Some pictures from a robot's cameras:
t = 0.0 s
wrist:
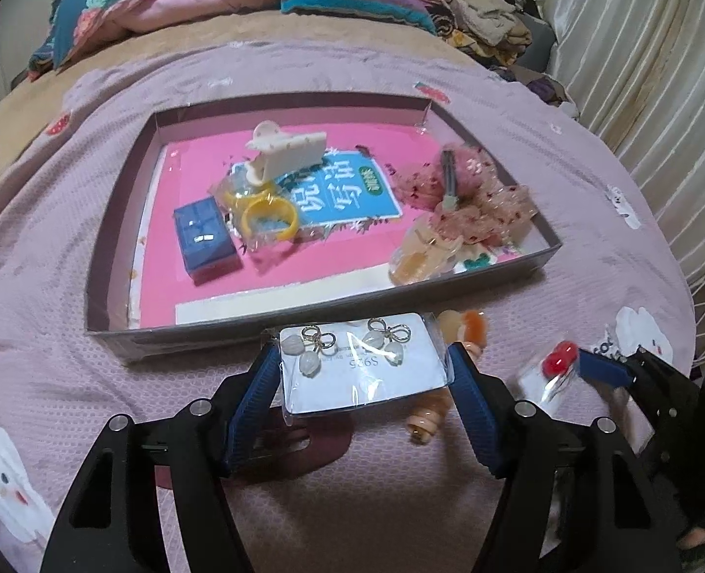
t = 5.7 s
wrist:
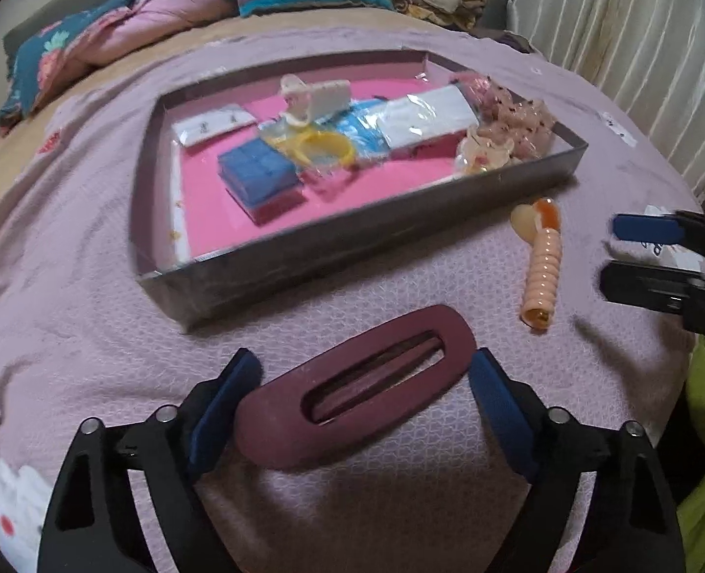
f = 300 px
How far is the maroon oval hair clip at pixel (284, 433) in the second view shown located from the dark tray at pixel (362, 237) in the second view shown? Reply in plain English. Between the maroon oval hair clip at pixel (284, 433) in the second view shown and the dark tray at pixel (362, 237) in the second view shown, the distance is 8.1 cm.
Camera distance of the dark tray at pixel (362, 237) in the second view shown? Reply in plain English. The depth of the dark tray at pixel (362, 237) in the second view shown is 12.3 cm.
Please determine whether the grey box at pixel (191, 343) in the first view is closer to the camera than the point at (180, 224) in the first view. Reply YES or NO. YES
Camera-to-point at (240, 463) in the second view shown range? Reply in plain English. From where the picture was taken, the point at (240, 463) in the second view shown is about 9.2 cm away.
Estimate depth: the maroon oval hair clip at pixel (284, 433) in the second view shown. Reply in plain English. The maroon oval hair clip at pixel (284, 433) in the second view shown is at a depth of 8.8 cm.
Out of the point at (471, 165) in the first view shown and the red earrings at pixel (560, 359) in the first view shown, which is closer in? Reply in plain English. Of the point at (471, 165) in the first view shown and the red earrings at pixel (560, 359) in the first view shown, the camera is closer to the red earrings at pixel (560, 359) in the first view shown.
